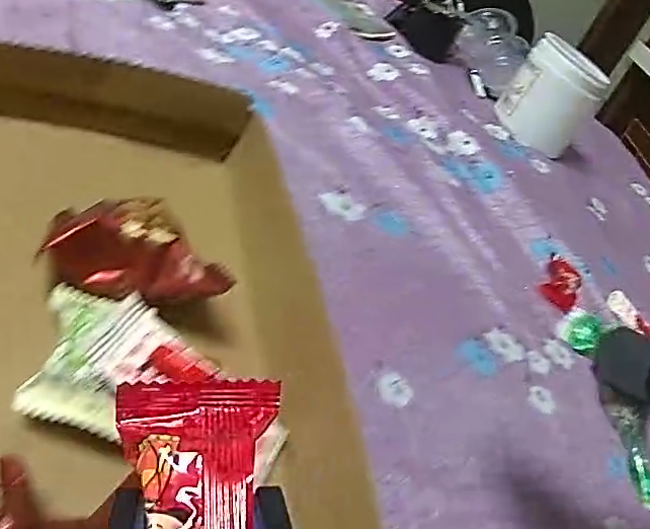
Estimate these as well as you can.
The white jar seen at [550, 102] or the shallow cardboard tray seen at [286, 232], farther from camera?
the white jar
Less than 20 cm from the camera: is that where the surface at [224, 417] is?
yes
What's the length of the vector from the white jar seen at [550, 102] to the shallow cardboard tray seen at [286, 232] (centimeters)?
roughly 42.7 cm
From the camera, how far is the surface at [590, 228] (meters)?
Close to 0.541 m.
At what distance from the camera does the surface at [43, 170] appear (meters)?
Maybe 0.251 m.
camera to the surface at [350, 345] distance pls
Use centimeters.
Looks like 27.1 cm.
